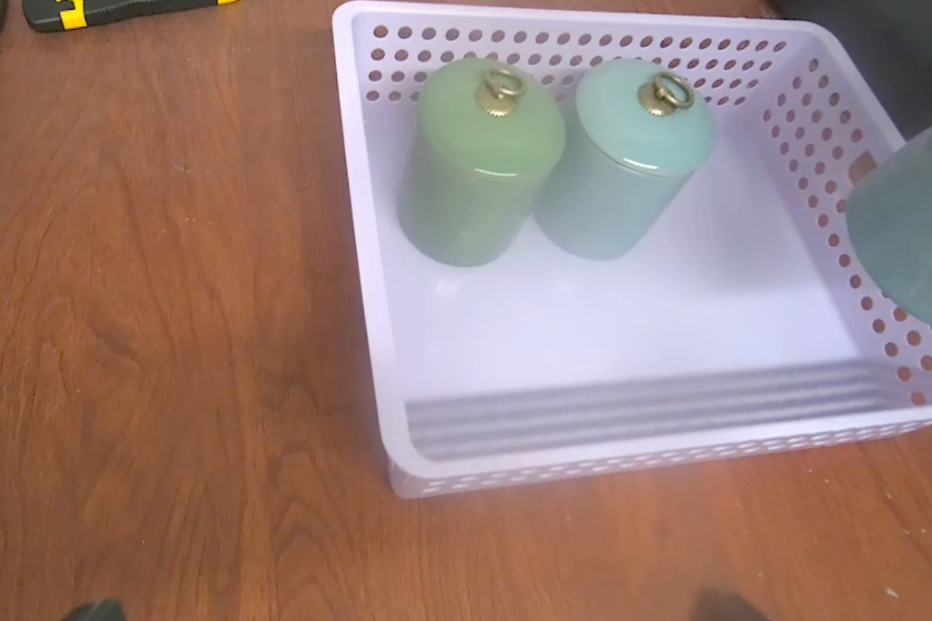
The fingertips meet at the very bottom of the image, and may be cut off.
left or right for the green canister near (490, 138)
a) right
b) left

a

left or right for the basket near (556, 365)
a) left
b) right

b

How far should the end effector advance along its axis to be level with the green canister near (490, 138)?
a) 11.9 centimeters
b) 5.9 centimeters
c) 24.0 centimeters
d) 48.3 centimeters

c

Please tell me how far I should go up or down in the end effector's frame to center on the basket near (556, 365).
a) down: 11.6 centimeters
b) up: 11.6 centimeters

a

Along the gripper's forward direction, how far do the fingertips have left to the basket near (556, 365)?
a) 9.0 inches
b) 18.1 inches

a

